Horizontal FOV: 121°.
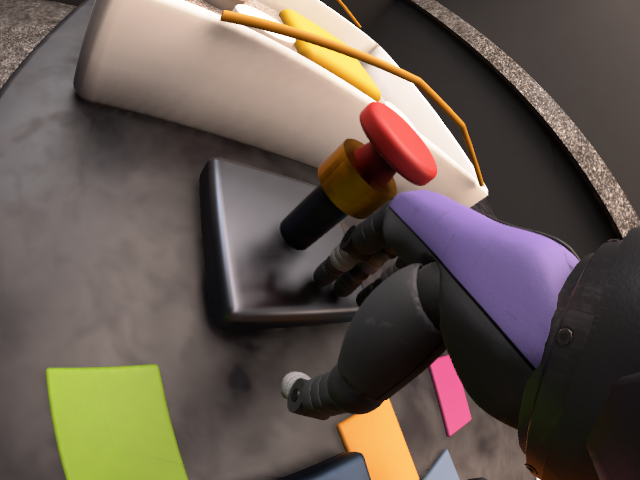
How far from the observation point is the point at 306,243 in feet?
0.65

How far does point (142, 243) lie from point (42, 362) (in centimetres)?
9.1

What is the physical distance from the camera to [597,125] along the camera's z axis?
0.87 metres

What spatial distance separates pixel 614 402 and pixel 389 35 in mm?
2442

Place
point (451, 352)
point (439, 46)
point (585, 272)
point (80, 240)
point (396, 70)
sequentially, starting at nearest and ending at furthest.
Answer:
point (585, 272)
point (451, 352)
point (80, 240)
point (396, 70)
point (439, 46)

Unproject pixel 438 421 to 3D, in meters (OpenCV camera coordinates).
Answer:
(0.115, 0.176, 0.243)

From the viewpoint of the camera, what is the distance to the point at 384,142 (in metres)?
0.13

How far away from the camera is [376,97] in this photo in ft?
1.82

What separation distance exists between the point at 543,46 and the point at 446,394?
1736 millimetres

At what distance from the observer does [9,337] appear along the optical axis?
0.08 metres

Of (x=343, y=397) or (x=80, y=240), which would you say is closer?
(x=343, y=397)

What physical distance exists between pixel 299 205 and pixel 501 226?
13.4 centimetres

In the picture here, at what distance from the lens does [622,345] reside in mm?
25

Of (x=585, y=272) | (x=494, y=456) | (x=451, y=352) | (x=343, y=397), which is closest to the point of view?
(x=585, y=272)

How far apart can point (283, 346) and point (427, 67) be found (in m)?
1.95

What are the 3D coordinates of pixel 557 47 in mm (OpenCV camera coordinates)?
(1209, -980, 981)

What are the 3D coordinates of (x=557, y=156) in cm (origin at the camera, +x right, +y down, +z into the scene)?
(106.5, -37.4, 103.1)

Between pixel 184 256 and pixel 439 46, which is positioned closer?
pixel 184 256

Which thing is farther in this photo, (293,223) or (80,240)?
(293,223)

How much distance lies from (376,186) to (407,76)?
0.14m

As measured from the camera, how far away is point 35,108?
136 mm

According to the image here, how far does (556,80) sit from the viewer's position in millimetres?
1010

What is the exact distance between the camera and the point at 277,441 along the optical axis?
14.8 cm
